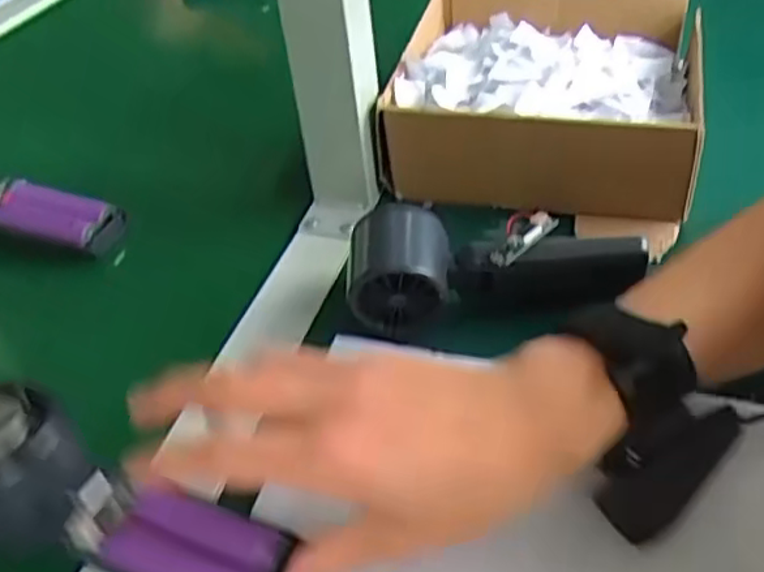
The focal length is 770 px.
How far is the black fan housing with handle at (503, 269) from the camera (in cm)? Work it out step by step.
Edges: (348, 269), (646, 269)
Real size ≈ 16.8 cm
Size in pixels = 646 − 348 = 298 px
Distance from the camera = focal length × real size ÷ size in pixels = 770 × 16.8 ÷ 298 = 43.4 cm
